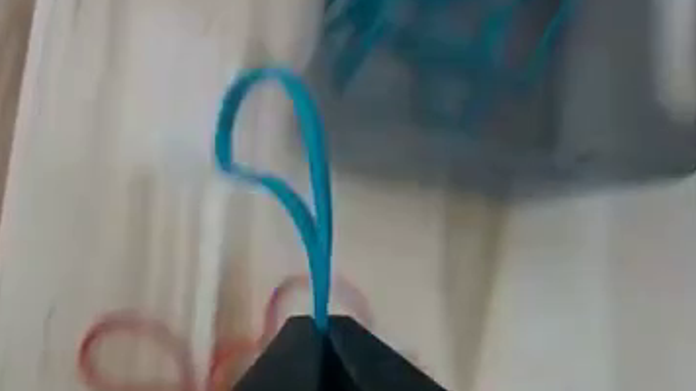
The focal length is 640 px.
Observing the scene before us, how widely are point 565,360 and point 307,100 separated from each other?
15.8 centimetres

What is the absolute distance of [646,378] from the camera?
0.956 feet

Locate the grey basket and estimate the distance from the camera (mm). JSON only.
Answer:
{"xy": [519, 40], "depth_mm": 306}

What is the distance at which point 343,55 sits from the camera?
28.2 cm

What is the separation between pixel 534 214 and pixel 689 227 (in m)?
0.08

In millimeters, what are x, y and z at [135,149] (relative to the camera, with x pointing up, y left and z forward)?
(19, 86, 250)

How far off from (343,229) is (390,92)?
6.4 centimetres

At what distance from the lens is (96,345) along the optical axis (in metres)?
0.23

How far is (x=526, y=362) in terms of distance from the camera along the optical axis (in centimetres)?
27.7

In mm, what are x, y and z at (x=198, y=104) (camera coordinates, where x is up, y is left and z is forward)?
(38, 63, 261)

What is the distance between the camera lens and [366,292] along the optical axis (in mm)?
264

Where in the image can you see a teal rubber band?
[272, 155]

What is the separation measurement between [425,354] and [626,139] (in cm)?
13.6

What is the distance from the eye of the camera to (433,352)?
0.27 m

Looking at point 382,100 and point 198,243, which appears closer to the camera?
point 198,243

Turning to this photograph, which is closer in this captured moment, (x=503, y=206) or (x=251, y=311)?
(x=251, y=311)

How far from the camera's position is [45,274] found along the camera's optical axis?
23.1 centimetres

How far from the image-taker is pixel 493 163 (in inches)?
11.41
